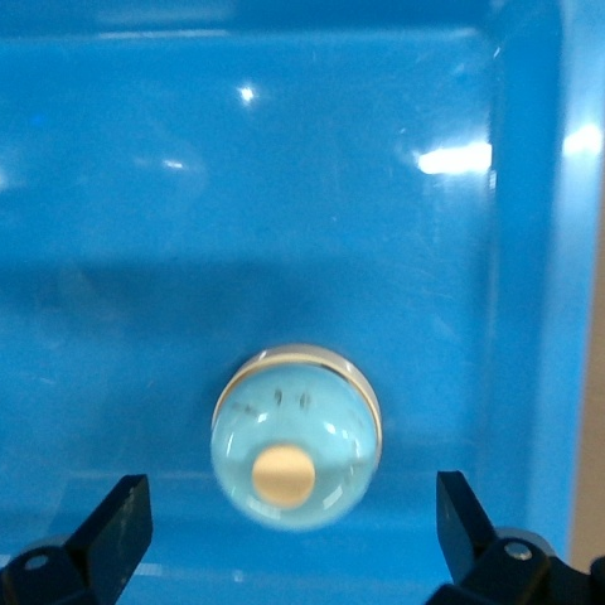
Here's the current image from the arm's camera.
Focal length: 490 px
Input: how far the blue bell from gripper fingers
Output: The Euclidean distance from the gripper fingertips to the blue bell is 2.0 cm.
